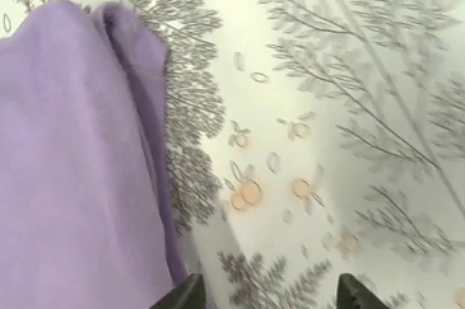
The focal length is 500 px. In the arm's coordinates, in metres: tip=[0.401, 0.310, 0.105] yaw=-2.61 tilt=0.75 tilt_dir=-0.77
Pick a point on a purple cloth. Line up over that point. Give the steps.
Purple cloth: at (21, 230)
Spot straight below the gripper: (316, 235)
Error right in the picture ~ -0.135 m
Error up in the picture ~ 0.001 m
Picture right, in the arm's axes = (cos(yaw), sin(yaw)) = (cos(-2.61), sin(-2.61)) = (-0.862, -0.507)
Picture up, in the arm's axes = (-sin(yaw), cos(yaw)) = (0.507, -0.862)
Move = error right * picture right + error up * picture up = -0.135 * (-0.862, -0.507) + 0.001 * (0.507, -0.862) = (0.117, 0.068) m
New position = tip + move = (0.401, 0.310) + (0.117, 0.068) = (0.518, 0.378) m
Length of the move = sqrt(0.117**2 + 0.068**2) = 0.135 m
Lined up to begin with (within 0.02 m)? 0.135 >= 0.02, so no
